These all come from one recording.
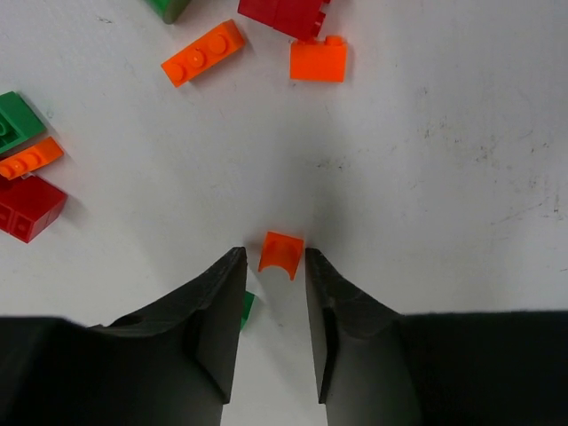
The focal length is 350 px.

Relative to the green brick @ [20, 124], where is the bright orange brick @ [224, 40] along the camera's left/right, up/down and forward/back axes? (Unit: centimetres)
right by 7.7 centimetres, then up by 1.6 centimetres, then back by 2.7 centimetres
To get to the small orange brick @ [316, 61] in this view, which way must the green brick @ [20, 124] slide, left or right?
right
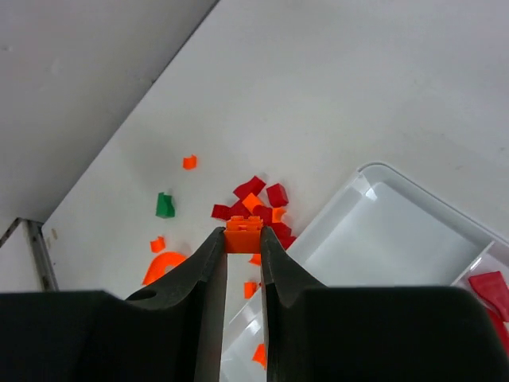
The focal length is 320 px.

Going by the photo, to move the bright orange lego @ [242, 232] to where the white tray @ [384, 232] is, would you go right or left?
right
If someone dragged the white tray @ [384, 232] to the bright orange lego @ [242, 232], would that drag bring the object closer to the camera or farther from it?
closer
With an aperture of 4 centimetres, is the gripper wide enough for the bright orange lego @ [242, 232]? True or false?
true
